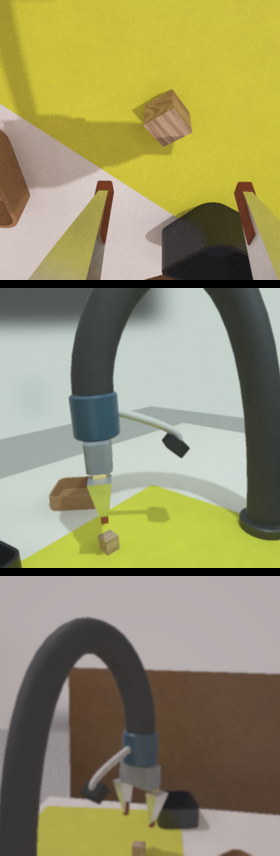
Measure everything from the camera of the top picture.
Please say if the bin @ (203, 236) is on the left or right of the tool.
right
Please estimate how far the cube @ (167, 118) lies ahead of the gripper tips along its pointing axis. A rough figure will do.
5 centimetres
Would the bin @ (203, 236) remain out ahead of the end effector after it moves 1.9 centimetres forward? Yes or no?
yes
